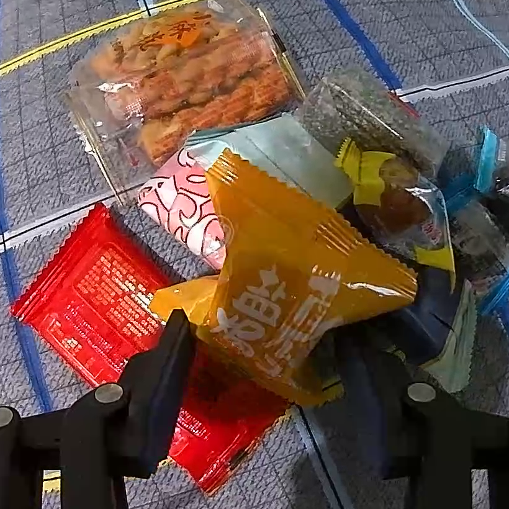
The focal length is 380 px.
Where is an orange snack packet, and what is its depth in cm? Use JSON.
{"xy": [300, 272], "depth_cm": 9.4}
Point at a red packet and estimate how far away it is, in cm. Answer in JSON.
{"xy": [86, 303], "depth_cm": 13.5}
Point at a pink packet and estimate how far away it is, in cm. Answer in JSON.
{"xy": [175, 200], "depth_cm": 13.8}
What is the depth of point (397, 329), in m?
0.115
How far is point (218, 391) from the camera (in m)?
0.130
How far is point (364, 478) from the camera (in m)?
0.133
